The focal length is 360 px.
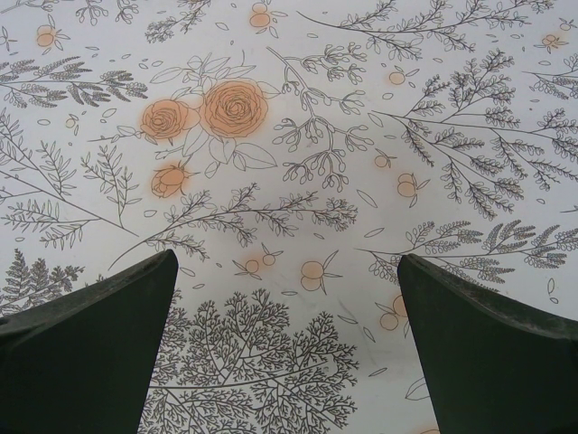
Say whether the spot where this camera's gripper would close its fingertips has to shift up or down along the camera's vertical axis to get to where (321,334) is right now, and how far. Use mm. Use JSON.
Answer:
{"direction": "down", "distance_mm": 38}

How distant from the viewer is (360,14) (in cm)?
22.3

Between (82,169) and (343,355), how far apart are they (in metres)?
0.173

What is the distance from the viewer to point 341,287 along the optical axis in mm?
175

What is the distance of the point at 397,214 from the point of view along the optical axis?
0.606 feet

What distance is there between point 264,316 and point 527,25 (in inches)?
9.18

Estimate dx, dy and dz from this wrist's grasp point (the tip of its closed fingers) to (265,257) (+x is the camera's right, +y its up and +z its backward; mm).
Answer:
(-11, -2, -32)

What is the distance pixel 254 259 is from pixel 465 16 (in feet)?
0.651

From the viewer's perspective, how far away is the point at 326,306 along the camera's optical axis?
0.173 m

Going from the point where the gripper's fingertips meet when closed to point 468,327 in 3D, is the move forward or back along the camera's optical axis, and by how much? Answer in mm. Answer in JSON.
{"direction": "back", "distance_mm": 58}

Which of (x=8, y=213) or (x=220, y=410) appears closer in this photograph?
(x=220, y=410)

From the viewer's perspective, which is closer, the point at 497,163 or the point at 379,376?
the point at 379,376

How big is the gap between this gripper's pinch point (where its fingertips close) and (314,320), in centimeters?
4.1

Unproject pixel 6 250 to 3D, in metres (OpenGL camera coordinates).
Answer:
(-0.152, -0.019, -0.188)

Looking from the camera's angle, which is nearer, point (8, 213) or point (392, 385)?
point (392, 385)

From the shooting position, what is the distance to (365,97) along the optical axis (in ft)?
0.675

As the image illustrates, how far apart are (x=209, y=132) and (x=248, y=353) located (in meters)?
0.121

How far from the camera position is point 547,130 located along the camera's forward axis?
0.640ft

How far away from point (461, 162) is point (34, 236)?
23.4 cm

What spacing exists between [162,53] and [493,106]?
201 millimetres

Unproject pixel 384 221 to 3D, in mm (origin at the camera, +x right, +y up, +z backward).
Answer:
(48, -3, -184)

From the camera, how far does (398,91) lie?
0.206 metres

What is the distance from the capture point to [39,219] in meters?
0.192

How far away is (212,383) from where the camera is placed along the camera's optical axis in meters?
0.165

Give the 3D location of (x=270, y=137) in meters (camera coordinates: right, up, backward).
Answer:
(-0.011, 0.044, -0.200)
